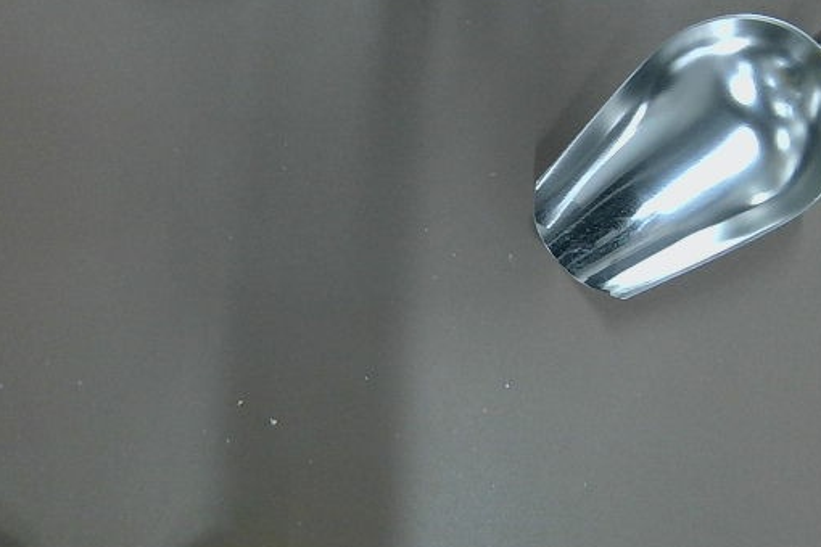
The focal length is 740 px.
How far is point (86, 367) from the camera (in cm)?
37.2
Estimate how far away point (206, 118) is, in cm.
37.4
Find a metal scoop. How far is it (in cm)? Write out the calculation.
Location: (697, 152)
Opposite edges: (723, 17), (815, 200)
Size in pixels = √((815 - 723)² + (200 - 17)²) = 205 px
True size ≈ 9.0 cm
Depth = focal length × true size / size in pixels = 740 × 9.0 / 205 = 32.5 cm
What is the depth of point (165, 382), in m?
0.371
